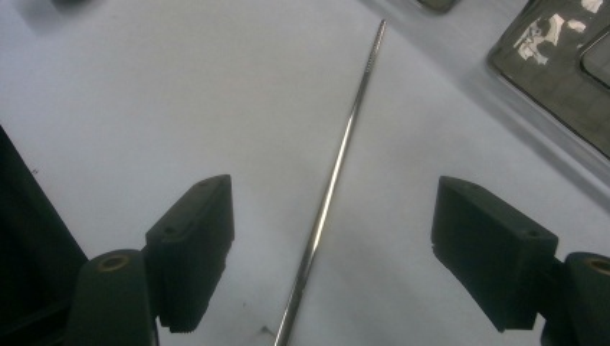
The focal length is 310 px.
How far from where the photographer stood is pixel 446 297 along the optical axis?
0.147m

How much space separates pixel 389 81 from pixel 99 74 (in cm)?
17.2

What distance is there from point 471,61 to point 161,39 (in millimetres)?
189

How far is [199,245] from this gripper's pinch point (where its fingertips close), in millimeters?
53

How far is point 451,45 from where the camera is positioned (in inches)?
7.44

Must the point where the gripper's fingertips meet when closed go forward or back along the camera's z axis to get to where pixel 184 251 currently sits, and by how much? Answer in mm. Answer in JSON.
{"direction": "back", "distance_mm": 46}

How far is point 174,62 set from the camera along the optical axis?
0.188 m

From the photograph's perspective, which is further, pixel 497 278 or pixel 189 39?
pixel 189 39

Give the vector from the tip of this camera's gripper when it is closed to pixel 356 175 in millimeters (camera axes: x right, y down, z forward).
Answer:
(18, -5, 53)

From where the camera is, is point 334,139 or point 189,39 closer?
point 334,139

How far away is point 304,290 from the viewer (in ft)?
0.486

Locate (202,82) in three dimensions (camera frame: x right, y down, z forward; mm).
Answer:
(-60, -53, 183)

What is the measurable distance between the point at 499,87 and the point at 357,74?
0.271ft

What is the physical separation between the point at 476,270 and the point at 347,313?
0.267ft

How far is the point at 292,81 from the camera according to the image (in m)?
0.183

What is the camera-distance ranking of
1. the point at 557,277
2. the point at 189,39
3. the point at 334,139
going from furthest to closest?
the point at 189,39 → the point at 334,139 → the point at 557,277

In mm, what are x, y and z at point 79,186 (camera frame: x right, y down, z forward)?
(-119, 7, 164)

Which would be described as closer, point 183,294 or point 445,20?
point 183,294

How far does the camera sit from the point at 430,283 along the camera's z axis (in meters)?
0.148

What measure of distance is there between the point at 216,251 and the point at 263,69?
0.130 metres

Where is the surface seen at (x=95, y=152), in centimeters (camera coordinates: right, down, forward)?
(-11.5, -1.1, 17.0)

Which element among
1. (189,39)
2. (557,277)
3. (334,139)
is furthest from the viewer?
(189,39)

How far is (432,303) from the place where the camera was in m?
0.146

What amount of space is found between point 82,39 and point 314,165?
0.546 ft

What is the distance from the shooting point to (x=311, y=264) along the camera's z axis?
152 millimetres

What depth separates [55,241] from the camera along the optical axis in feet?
0.508

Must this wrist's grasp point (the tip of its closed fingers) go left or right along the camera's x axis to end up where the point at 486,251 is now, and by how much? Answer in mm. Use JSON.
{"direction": "right", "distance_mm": 35}
